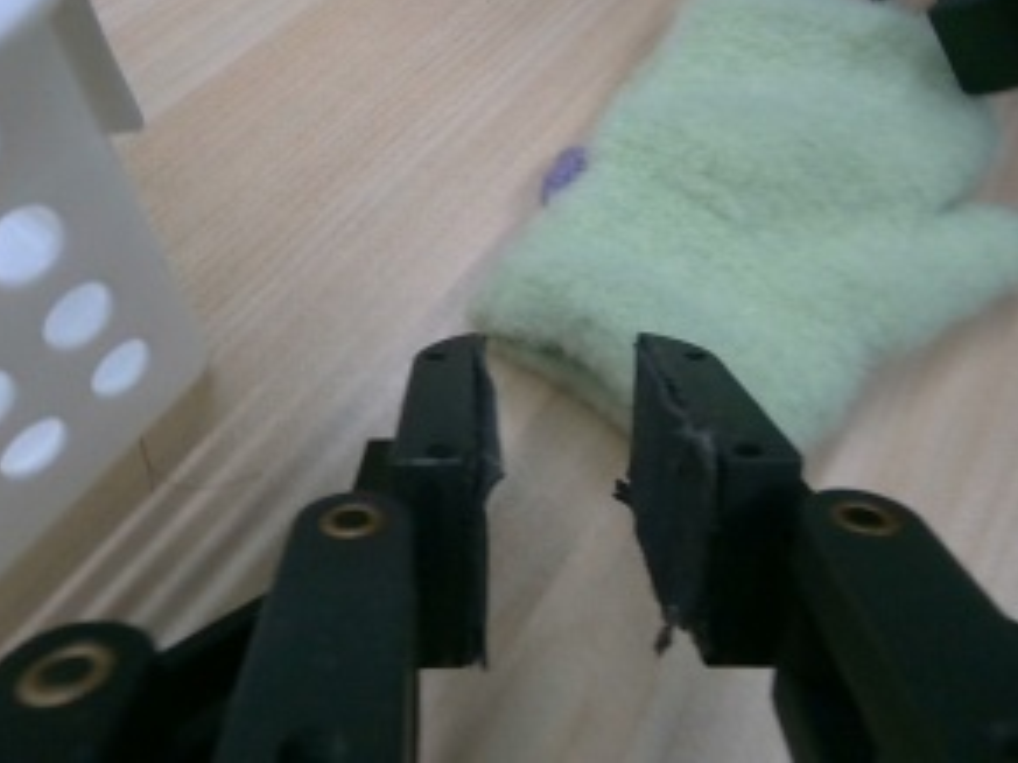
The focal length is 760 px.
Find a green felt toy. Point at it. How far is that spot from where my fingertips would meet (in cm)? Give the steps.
Where the fingertips would meet: pixel (565, 393), depth: about 11.4 cm
Green felt toy: pixel (771, 232), depth: about 13.0 cm
Ahead = object depth - fingertip depth = 13.0 - 11.4 = 1.6 cm
Right of the fingertips: about 3.7 cm
Down from the fingertips: about -2.6 cm
Straight-line distance = sqrt(ahead^2 + right^2 + down^2) = sqrt(1.6^2 + 3.7^2 + (-2.6)^2) = 4.8 cm
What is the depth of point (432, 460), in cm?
7.4
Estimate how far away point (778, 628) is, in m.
0.074
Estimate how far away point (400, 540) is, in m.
0.067
